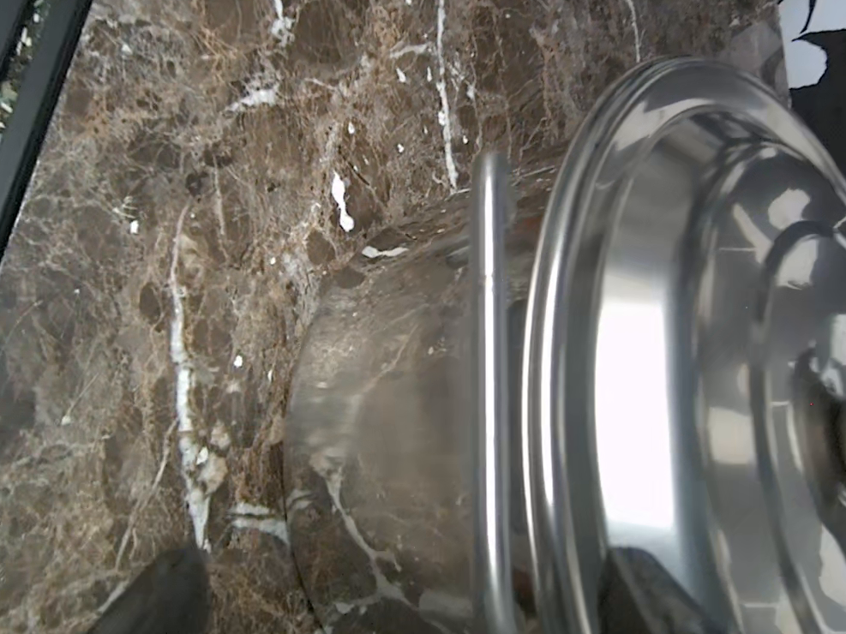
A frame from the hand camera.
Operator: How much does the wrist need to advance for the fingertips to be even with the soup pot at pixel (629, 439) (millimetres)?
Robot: 37 millimetres
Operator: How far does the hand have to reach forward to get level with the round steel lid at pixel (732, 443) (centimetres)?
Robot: 4.6 centimetres
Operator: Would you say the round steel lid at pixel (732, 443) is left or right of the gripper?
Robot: right
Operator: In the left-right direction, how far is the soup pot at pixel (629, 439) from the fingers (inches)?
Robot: right 2.1 inches
